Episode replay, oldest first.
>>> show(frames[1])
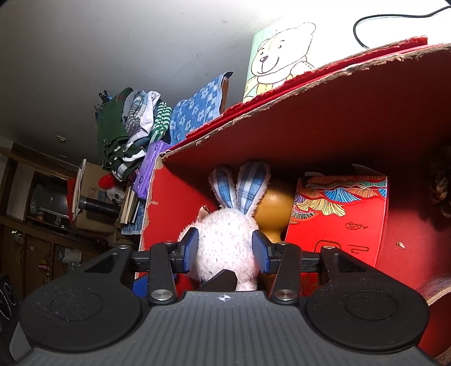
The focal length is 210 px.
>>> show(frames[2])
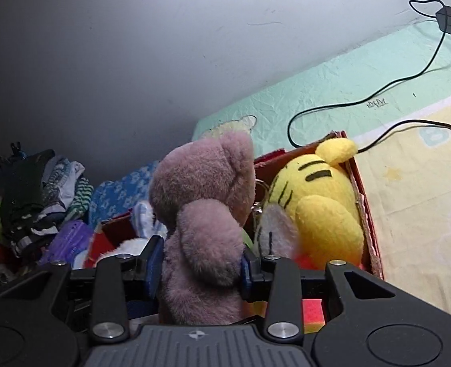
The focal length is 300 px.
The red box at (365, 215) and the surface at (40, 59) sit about 77 centimeters from each other.
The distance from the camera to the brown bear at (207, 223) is 12 centimeters.
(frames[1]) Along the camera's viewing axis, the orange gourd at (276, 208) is 17 centimeters out.
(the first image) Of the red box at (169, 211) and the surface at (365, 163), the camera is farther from the red box at (169, 211).
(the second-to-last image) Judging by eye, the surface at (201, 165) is 20 centimeters from the camera.
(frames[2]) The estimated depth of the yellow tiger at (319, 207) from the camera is 15 centimeters.
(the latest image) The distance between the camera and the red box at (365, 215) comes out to 16 centimeters.
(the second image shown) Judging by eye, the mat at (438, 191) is 26 centimeters from the camera.
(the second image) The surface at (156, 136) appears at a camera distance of 75 centimeters.
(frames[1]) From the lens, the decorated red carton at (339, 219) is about 14 centimeters away.
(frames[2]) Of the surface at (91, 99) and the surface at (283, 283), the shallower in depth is the surface at (283, 283).
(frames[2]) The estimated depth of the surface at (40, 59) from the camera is 60 centimeters.
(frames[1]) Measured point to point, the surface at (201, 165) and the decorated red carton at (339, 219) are 13 centimeters apart.
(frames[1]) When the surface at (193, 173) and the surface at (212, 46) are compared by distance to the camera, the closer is the surface at (193, 173).
